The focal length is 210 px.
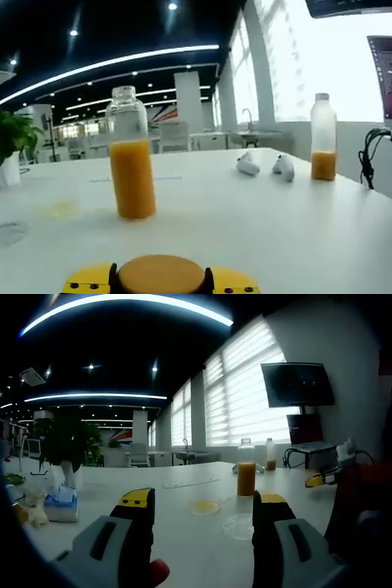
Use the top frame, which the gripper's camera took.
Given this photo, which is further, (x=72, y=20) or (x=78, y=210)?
(x=72, y=20)

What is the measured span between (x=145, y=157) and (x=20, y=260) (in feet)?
0.781

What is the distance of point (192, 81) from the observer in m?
4.974

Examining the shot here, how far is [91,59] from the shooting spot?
3.768 metres

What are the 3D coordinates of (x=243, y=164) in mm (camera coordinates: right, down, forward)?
(137, 49, 578)

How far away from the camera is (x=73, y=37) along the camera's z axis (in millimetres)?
2831

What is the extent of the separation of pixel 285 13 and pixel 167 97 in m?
3.950

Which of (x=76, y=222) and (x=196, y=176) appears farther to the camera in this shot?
(x=196, y=176)

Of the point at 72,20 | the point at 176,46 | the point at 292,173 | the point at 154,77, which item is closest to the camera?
the point at 292,173

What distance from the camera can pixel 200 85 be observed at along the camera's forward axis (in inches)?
210.95

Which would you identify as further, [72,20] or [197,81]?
[197,81]

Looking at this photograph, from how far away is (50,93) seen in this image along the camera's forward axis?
427.7 cm

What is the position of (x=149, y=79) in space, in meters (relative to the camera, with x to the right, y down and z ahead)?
(-1.130, -1.730, 4.938)

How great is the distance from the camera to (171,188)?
474 mm

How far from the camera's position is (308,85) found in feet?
4.341

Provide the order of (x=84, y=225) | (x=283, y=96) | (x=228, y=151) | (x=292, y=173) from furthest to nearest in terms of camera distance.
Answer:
(x=283, y=96) > (x=228, y=151) > (x=292, y=173) > (x=84, y=225)

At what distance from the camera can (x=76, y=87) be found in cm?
450.5

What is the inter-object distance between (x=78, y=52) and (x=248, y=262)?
4458 mm

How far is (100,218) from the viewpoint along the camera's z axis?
1.012 ft

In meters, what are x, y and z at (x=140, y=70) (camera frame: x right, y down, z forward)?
(-1.294, -1.896, 4.685)

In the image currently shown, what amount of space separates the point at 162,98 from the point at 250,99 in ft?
8.575

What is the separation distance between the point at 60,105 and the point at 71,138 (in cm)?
114.1

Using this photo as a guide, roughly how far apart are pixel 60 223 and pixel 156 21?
3714 millimetres
